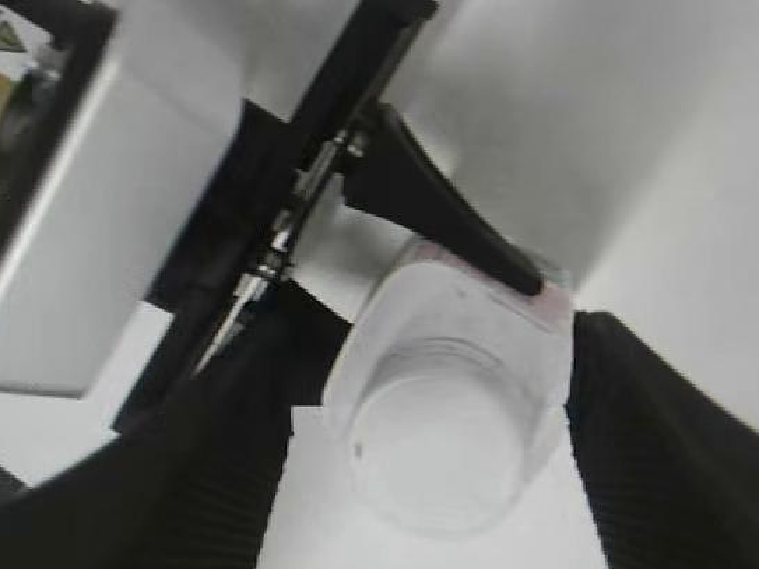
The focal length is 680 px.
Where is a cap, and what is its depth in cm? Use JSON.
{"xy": [443, 448], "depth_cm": 14.3}
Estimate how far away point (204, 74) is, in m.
0.11
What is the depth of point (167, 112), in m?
0.11
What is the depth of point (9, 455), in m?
0.33
